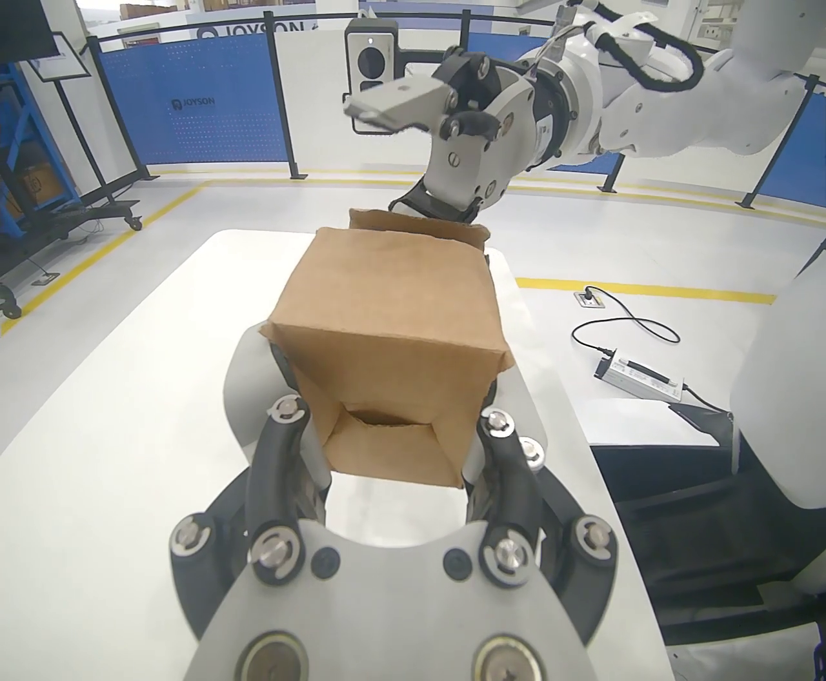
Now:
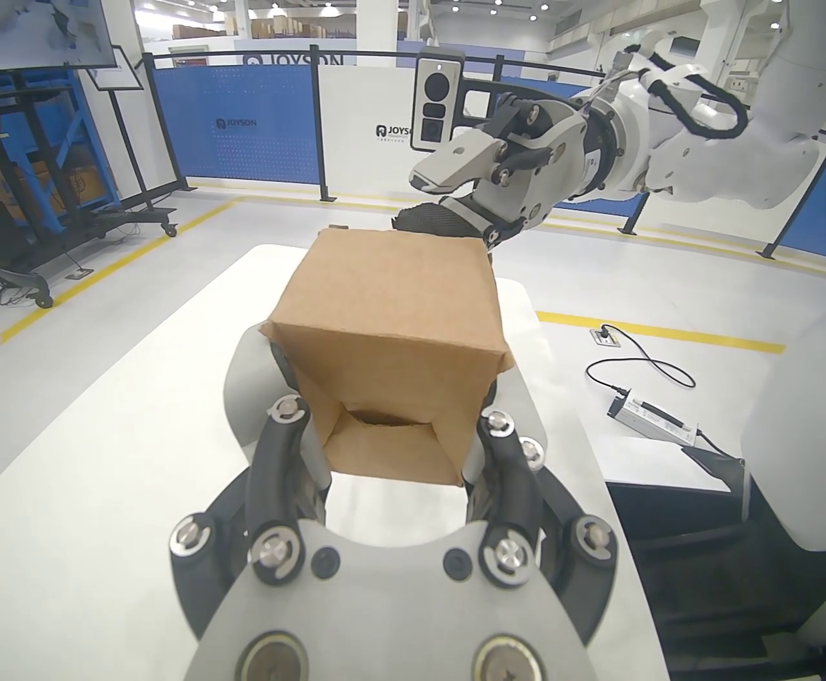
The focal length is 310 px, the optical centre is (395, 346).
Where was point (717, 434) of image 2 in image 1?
[703, 387]
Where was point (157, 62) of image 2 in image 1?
[104, 45]
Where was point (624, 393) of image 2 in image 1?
[610, 354]
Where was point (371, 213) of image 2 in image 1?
[345, 188]
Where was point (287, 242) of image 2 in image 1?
[259, 226]
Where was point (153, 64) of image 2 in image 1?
[99, 47]
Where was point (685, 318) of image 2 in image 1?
[668, 274]
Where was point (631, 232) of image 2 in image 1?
[611, 190]
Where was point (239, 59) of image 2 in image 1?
[192, 34]
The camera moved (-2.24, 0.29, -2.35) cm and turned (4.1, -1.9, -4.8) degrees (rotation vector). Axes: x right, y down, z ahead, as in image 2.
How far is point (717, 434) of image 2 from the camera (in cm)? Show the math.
Match in image 1: (703, 387)
Lens distortion: too large to triangulate
Estimated depth: about 111.8 cm
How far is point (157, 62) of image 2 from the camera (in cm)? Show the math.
Match in image 1: (104, 45)
Lens distortion: too large to triangulate
Estimated depth: about 250.1 cm
